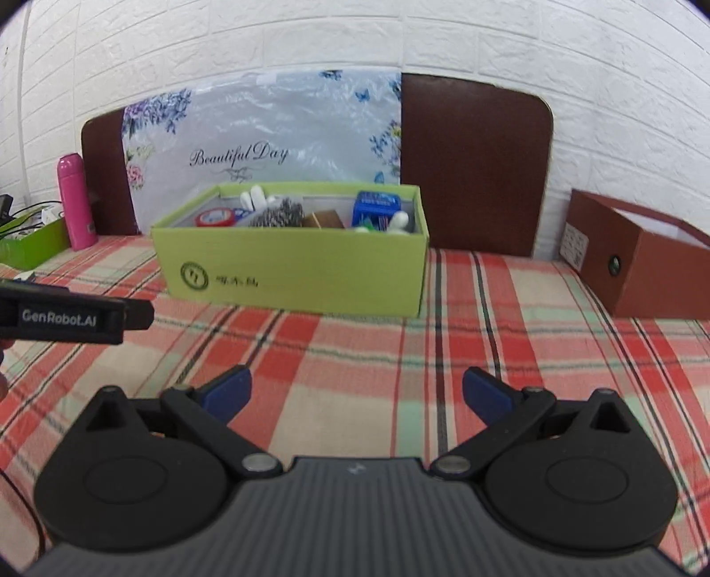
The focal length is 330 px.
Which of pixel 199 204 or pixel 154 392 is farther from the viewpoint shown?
pixel 199 204

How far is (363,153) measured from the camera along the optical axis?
0.420 meters

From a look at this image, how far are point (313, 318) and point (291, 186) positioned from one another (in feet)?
0.642

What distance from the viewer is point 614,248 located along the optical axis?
0.969ft

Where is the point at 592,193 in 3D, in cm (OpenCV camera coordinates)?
(35.5, -14.3, 38.8)

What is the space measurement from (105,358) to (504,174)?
523 mm

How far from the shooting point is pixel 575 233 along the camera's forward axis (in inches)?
15.39

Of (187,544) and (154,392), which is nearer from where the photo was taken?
(187,544)

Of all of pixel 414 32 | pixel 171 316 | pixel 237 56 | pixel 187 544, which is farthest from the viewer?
pixel 237 56

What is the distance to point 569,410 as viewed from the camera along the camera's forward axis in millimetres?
74

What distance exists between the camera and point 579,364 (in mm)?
250

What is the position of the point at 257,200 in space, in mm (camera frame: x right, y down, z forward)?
(-128, -114, 403)

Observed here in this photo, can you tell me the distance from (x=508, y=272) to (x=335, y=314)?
0.743ft

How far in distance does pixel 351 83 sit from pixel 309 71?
6.3 cm

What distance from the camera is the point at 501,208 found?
424mm

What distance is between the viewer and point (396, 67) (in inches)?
14.78

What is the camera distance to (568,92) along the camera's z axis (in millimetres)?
341
